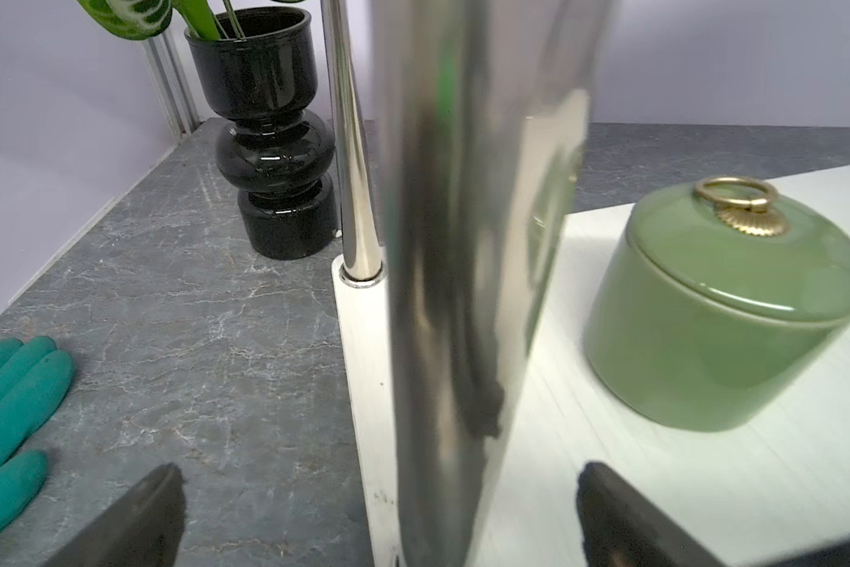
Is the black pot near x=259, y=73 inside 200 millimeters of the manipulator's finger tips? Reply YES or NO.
NO

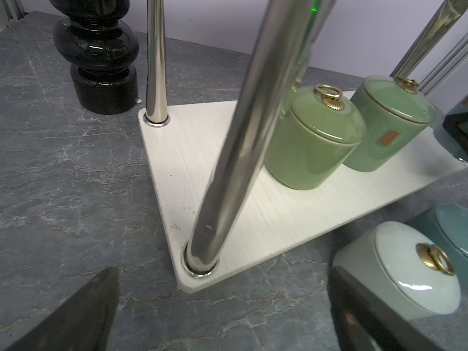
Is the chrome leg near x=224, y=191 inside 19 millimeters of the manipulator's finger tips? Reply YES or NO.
NO

